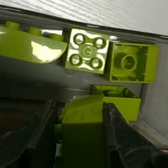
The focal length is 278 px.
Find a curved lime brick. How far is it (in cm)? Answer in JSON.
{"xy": [29, 44], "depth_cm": 18.8}
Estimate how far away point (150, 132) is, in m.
0.222
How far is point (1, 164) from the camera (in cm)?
6.8
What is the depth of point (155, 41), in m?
0.222
